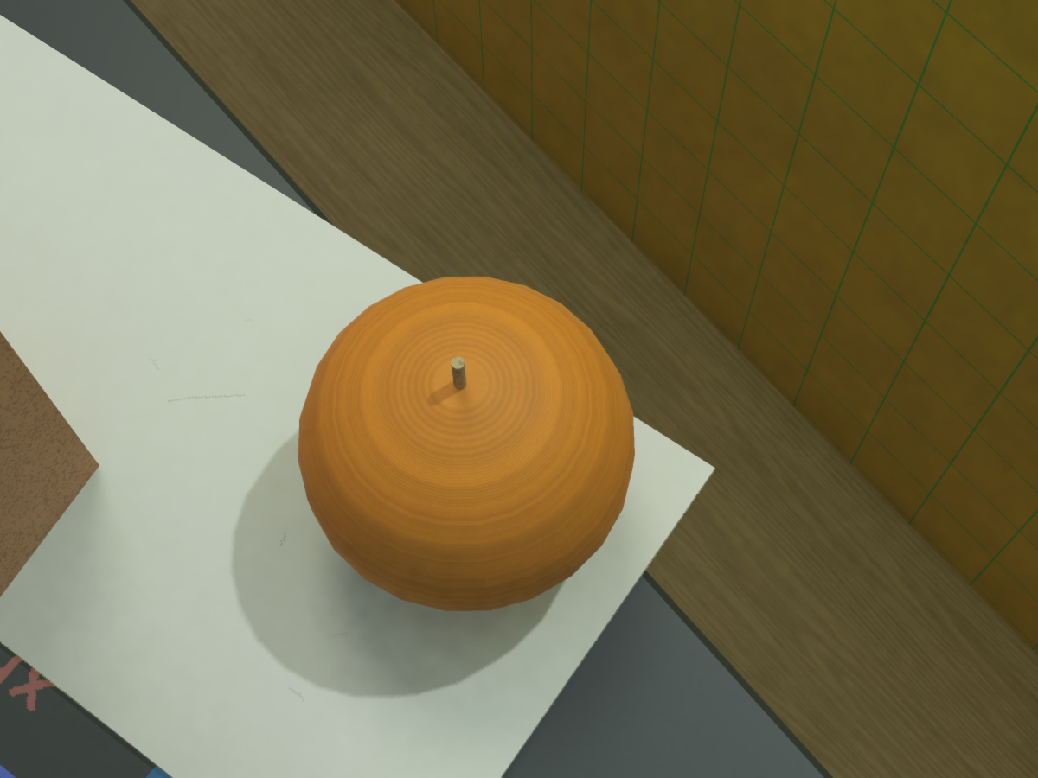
The spot at (256, 412) farther than the spot at (424, 366) by? -> Around 6.6 cm deeper.
The spot at (867, 647) farther than the spot at (112, 258) by? -> Around 65.6 cm deeper.
The spot at (95, 710) farther than the spot at (15, 730) by? -> Around 6.7 cm deeper.
Give me the direct distance from the spot at (95, 710) to the spot at (424, 366). -> I get 11.2 cm.
Distance of the spot at (867, 647) relative to the spot at (112, 258)? -> My estimate is 75.8 cm.
I'd like the distance from the camera to the spot at (348, 312). -> About 38.6 cm.
I want to know how far the spot at (15, 730) is from the spot at (348, 312). -> roughly 13.8 cm
